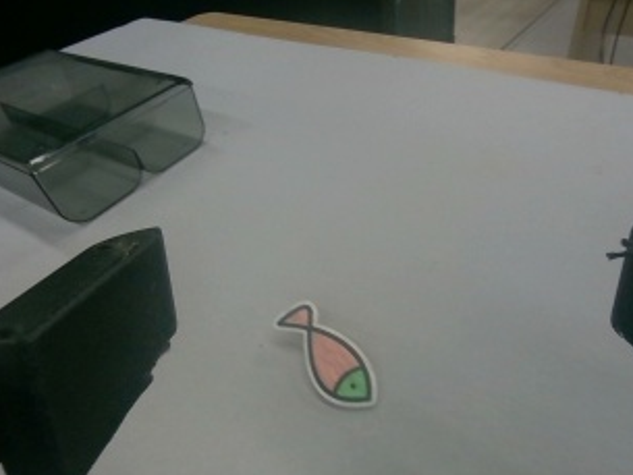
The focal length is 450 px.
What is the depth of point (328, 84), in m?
0.408
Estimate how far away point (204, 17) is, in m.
0.642
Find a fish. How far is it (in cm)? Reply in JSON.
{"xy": [328, 357], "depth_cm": 19.6}
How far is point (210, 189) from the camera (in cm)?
30.1
